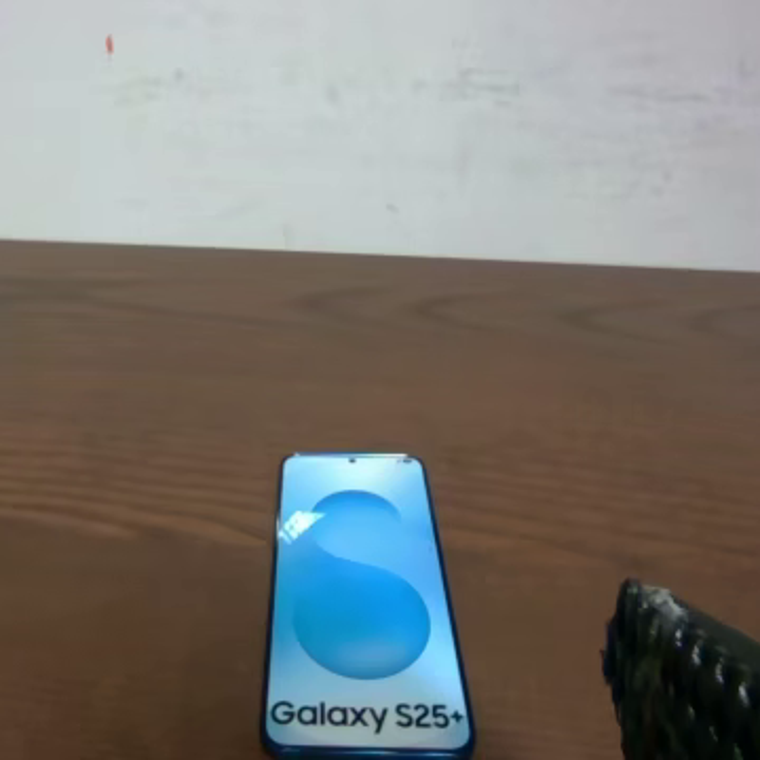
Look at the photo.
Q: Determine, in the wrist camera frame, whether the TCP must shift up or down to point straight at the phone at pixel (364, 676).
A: Down.
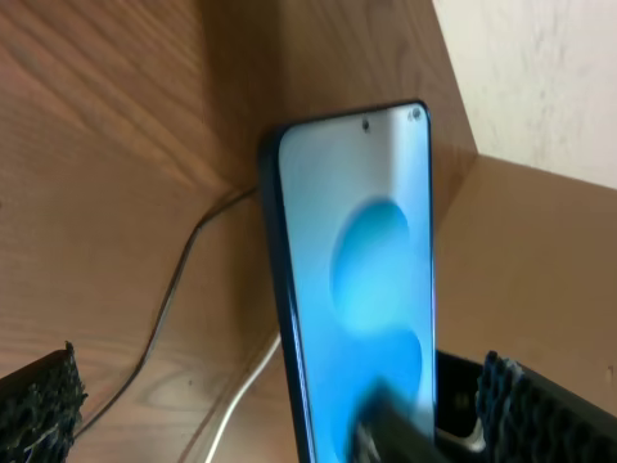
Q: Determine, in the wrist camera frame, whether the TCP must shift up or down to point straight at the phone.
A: Up.
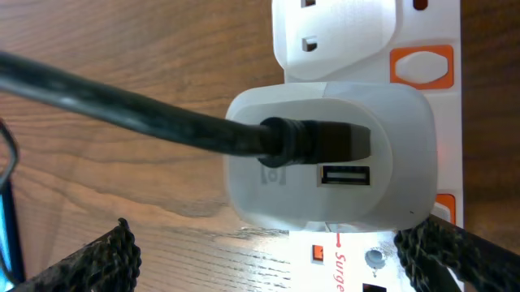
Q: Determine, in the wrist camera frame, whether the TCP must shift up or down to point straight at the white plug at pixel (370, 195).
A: Up.
